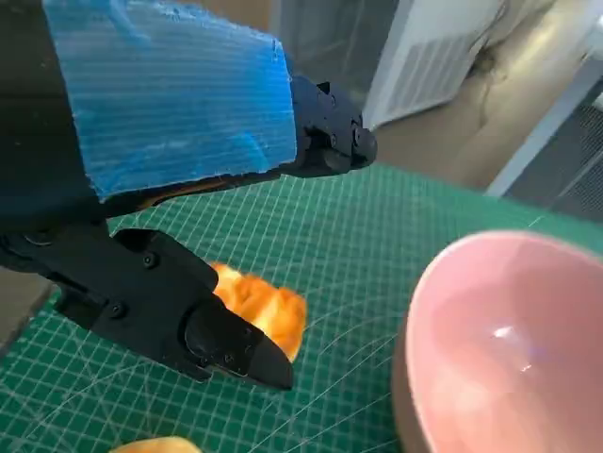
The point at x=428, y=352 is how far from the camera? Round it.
~26 centimeters.

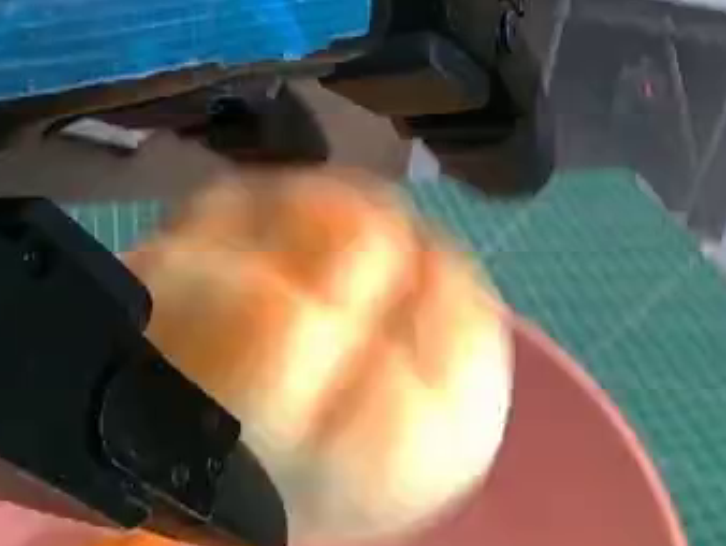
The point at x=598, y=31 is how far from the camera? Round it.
~113 centimeters.

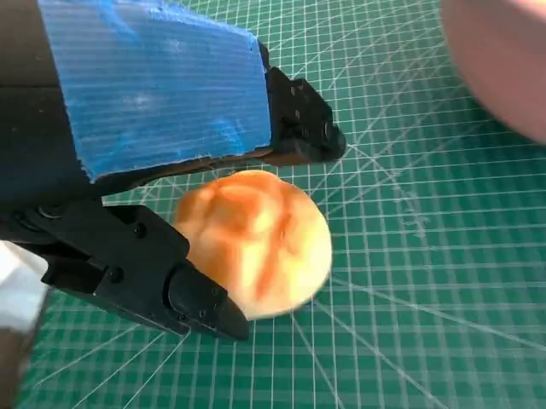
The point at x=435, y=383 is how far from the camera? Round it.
~14 centimeters.

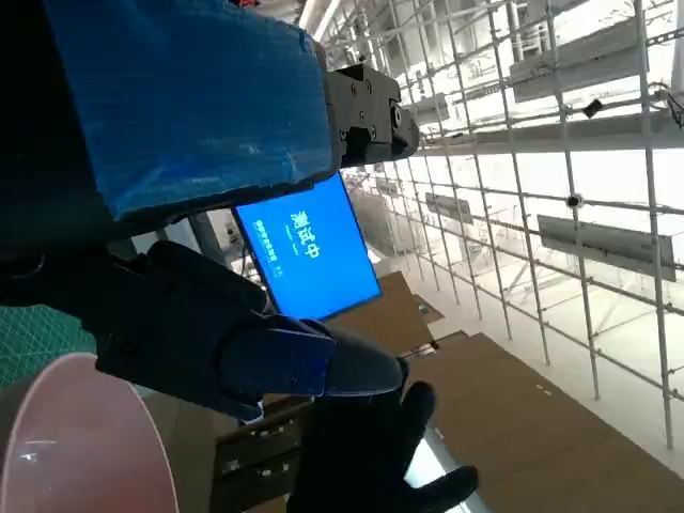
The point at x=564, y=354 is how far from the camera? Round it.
~368 centimeters.

